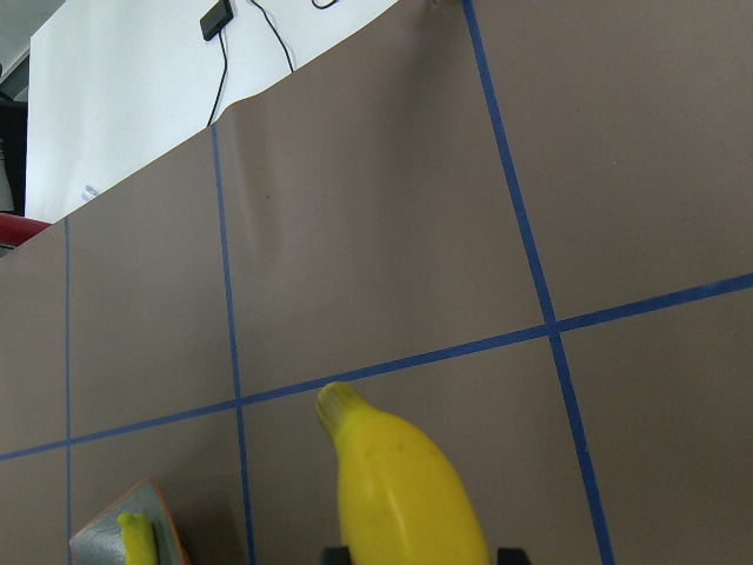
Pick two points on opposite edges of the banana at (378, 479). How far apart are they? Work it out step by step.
Real size ≈ 3.4 cm
Endpoints: (337, 487), (450, 466)
Size in pixels = √((450 − 337)² + (487 − 466)²) = 115 px
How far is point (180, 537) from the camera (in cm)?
70.7
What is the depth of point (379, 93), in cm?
62.4
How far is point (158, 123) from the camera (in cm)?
106.2
